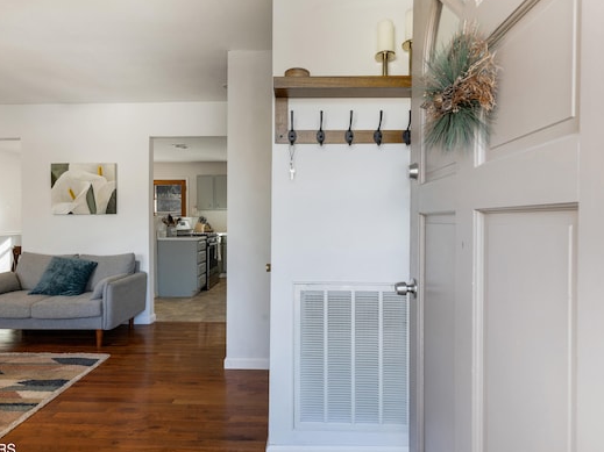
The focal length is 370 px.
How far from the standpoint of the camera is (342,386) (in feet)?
5.78

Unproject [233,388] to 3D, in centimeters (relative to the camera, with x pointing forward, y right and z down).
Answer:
(262, -49, 115)

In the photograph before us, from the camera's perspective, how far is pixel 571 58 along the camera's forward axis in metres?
0.55

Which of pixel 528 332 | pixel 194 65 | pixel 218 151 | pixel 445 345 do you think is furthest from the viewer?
pixel 218 151

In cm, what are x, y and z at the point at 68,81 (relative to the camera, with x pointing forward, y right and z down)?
(346, -225, -139)

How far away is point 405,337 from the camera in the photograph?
5.74ft

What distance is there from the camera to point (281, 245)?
1.77 m

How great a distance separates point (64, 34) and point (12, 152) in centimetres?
541

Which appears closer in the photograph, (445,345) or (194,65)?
(445,345)

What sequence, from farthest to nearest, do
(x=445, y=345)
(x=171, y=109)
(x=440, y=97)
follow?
(x=171, y=109) → (x=445, y=345) → (x=440, y=97)

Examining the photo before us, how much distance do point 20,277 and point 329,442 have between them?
378 centimetres

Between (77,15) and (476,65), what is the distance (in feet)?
8.71

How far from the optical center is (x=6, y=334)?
12.3 feet

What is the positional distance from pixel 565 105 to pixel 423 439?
113 centimetres

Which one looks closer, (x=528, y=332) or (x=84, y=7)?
(x=528, y=332)

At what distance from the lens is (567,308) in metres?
0.57

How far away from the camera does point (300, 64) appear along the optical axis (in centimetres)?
180

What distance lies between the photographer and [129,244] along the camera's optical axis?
4.15 m

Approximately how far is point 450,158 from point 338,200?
799 mm

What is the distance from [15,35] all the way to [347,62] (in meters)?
2.51

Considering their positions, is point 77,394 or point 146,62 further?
point 146,62

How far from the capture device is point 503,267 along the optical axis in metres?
0.74

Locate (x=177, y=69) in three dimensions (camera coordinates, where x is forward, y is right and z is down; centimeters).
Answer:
(321, -110, -138)
